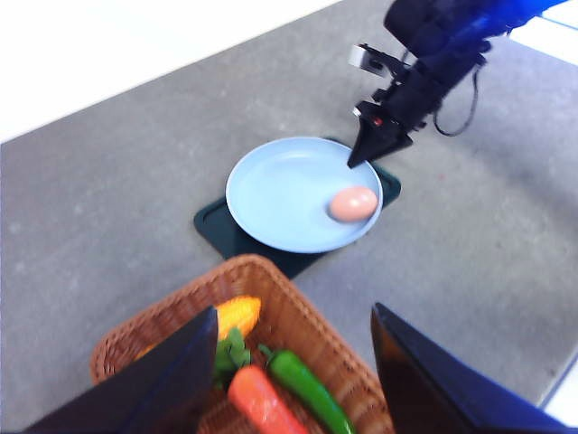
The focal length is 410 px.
Question: For a two-finger grasp, how wide is the blue plate @ (x=284, y=184), in centimetres?
Answer: 21

Question: Does a 5 centimetres opening suffice to grasp the egg @ (x=354, y=203) across its width? Reply YES or NO.
Answer: NO

Question: Could you tell me how far apart the blue plate @ (x=284, y=184) and the basket @ (x=292, y=325) really are, in centimetres?
Answer: 24

